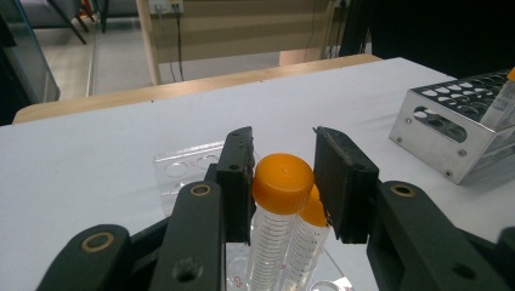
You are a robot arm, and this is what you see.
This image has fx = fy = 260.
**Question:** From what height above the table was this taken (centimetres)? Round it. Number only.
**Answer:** 20

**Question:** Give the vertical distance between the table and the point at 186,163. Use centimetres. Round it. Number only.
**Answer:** 7

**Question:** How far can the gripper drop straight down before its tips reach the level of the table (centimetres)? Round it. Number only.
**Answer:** 14

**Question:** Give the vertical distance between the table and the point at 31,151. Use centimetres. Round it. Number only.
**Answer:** 0

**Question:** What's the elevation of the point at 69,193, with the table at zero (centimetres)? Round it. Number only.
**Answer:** 0

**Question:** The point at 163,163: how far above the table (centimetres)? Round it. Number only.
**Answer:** 7

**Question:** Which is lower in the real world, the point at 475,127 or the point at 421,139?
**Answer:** point at 421,139

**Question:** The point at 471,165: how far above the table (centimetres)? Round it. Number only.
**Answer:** 3

